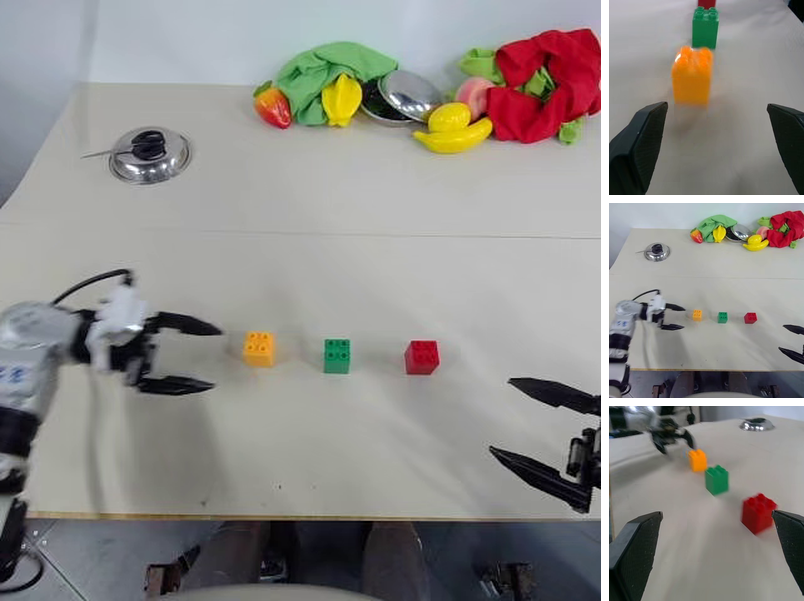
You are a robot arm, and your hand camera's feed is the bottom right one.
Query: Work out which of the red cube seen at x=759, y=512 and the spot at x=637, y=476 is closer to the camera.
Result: red cube seen at x=759, y=512
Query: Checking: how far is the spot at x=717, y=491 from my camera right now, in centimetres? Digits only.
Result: 30.2
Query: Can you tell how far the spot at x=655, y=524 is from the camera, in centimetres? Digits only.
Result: 9.2
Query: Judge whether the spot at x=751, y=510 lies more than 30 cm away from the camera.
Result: No.
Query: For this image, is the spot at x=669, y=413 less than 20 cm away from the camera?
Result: No.
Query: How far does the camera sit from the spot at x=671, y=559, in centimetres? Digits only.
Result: 20.0
